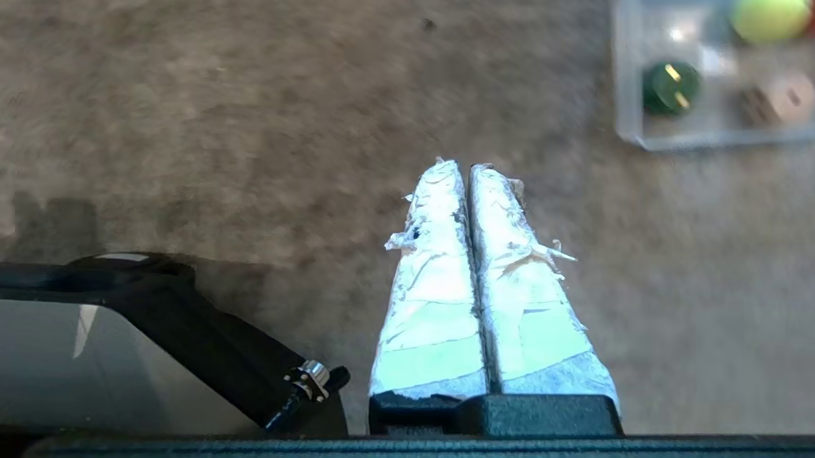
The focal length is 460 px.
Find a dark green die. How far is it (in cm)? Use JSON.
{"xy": [669, 87], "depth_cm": 47.6}
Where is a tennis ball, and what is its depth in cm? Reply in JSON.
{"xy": [770, 7], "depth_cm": 46.7}
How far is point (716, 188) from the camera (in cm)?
54.2
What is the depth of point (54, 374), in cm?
31.7
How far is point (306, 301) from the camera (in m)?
0.56
